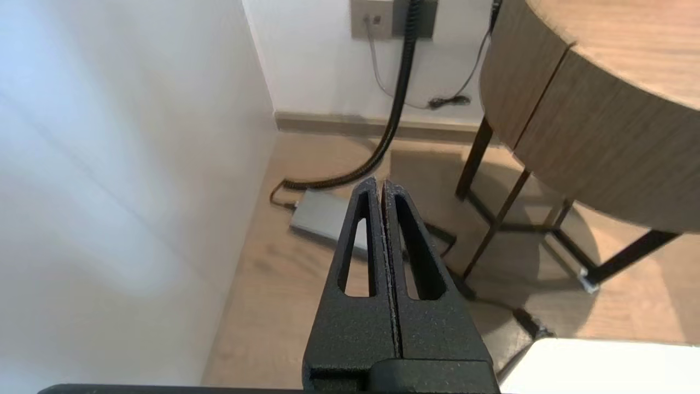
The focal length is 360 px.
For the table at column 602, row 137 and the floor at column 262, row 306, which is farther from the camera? the floor
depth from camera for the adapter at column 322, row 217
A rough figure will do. 799 millimeters
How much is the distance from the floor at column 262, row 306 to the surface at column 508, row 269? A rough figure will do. 547 millimeters
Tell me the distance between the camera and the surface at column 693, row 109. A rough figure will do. 262 millimeters
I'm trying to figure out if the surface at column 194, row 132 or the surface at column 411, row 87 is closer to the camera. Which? the surface at column 194, row 132
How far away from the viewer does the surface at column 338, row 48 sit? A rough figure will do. 778 millimeters
